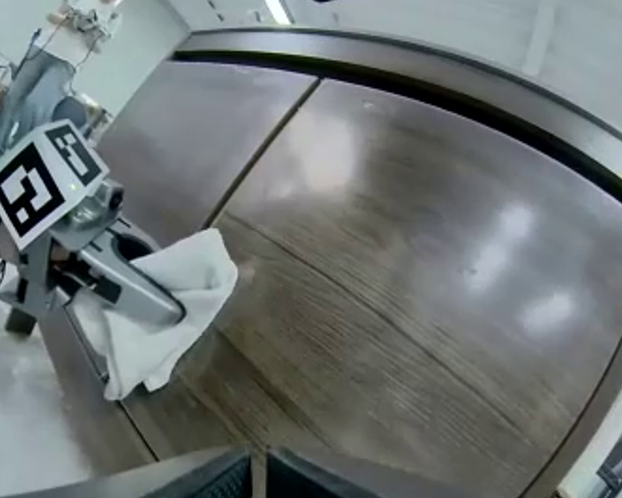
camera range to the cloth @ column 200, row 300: 23.7 cm
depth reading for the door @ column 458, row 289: 22.3 cm
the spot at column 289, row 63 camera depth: 38.7 cm
